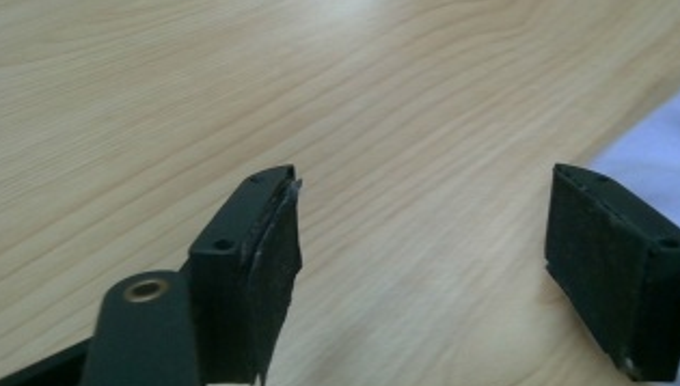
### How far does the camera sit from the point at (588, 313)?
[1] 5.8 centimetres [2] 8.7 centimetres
[2] 8.7 centimetres

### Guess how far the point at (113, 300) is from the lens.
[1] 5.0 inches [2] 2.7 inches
[2] 2.7 inches

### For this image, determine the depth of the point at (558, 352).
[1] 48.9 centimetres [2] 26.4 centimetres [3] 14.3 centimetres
[3] 14.3 centimetres

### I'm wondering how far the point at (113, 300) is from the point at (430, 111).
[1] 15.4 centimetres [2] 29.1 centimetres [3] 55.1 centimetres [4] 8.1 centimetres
[1] 15.4 centimetres

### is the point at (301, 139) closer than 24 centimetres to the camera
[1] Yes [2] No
[1] Yes

